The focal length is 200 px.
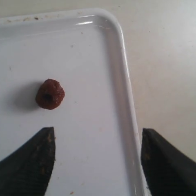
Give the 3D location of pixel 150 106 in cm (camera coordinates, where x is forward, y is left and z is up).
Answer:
(25.7, -6.7, -1.1)

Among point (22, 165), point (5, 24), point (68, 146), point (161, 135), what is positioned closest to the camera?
point (22, 165)

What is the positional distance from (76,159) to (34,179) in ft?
0.454

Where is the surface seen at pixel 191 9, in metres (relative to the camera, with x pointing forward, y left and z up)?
(0.260, -0.122, 0.116)

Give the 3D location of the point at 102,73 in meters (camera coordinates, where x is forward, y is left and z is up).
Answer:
(0.218, -0.005, 0.027)

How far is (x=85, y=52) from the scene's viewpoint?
0.676ft

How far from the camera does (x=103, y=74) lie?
219 mm

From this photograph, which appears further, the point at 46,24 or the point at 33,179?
the point at 46,24

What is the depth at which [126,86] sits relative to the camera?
23.0 centimetres

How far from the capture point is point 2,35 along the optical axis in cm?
17.0

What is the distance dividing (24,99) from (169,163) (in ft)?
0.477

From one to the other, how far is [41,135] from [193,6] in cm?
26.0

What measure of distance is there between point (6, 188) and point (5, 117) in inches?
5.26

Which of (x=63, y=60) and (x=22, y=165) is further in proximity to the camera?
(x=63, y=60)

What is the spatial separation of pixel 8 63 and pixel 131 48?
0.131m

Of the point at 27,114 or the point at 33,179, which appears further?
the point at 27,114

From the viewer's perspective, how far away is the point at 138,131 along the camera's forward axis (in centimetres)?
25.5

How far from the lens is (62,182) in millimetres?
219

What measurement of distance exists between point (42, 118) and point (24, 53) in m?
0.064

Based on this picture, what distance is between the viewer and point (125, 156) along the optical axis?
0.251 m

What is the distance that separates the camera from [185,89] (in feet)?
0.916

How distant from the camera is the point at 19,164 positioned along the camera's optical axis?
0.078 m

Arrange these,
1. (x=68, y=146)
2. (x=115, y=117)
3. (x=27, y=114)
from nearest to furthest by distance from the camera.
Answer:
(x=27, y=114) → (x=68, y=146) → (x=115, y=117)
